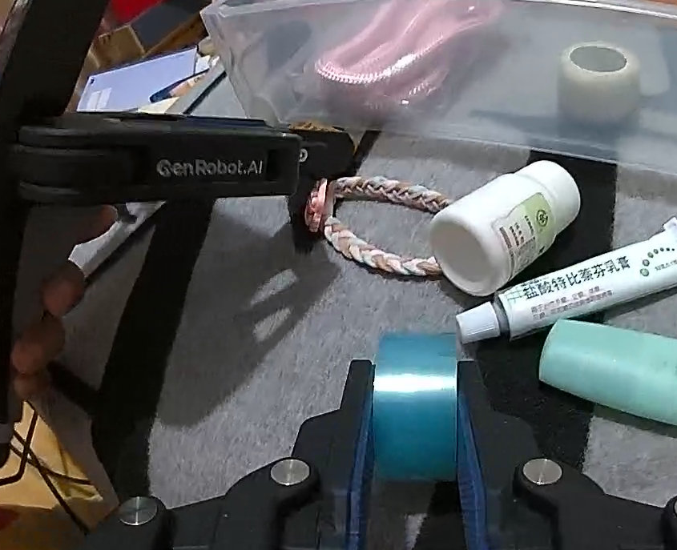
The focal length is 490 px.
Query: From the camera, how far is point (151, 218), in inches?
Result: 9.5 inches
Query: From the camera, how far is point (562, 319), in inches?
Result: 5.2 inches
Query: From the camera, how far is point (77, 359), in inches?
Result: 7.7 inches
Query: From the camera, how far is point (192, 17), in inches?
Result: 45.5 inches
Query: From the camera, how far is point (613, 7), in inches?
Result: 4.8 inches
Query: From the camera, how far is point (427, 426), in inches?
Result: 4.0 inches
